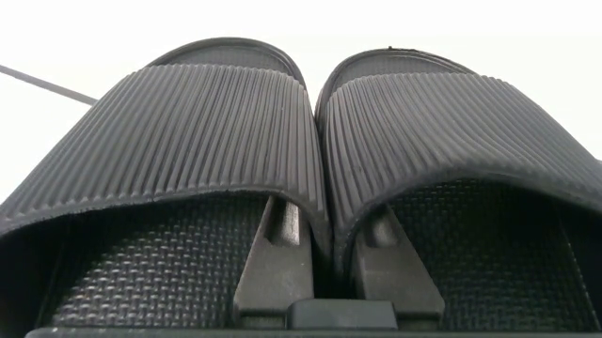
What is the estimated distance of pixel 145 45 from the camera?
0.91 m

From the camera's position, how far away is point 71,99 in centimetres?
144.9

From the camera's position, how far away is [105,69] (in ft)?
3.69

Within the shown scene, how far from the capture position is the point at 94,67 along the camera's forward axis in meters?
1.13

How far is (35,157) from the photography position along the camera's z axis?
4.285ft

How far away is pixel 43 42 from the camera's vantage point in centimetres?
114.0

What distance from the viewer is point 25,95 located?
57.79 inches
